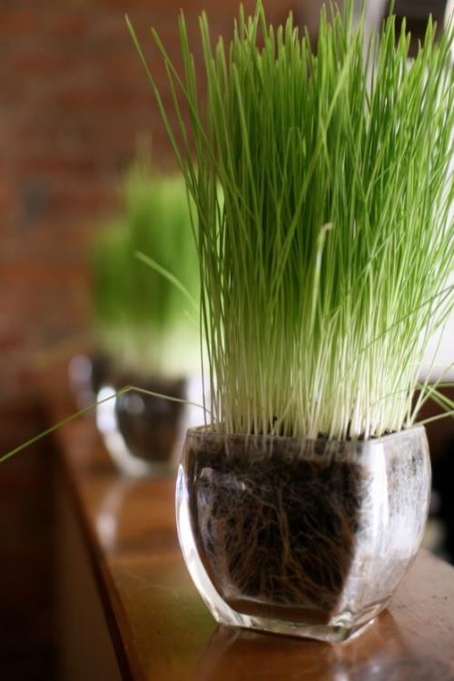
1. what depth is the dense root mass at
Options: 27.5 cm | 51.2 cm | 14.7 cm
51.2 cm
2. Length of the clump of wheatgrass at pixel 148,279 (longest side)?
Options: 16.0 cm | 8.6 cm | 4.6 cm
16.0 cm
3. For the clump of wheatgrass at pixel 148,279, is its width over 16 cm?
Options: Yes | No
No
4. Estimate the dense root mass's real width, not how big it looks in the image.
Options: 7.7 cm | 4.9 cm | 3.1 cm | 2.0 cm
7.7 cm
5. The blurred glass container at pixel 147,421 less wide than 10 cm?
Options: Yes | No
Yes
